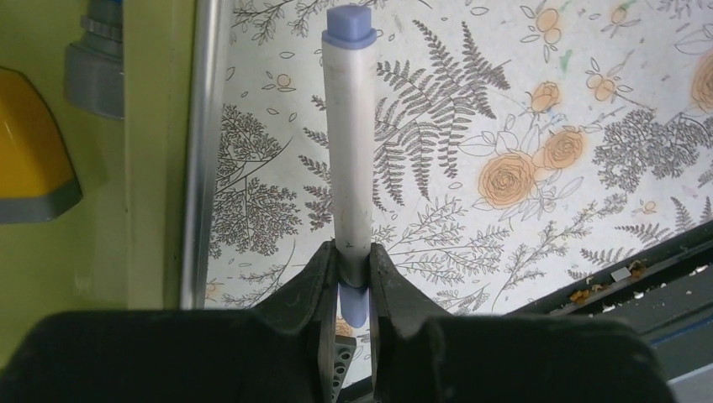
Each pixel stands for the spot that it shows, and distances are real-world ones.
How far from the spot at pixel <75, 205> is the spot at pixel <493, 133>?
Somewhere around 224 millimeters.
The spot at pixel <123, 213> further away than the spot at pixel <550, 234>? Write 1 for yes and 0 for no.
0
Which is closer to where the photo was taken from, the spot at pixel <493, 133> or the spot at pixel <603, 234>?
The closer one is the spot at pixel <493, 133>.
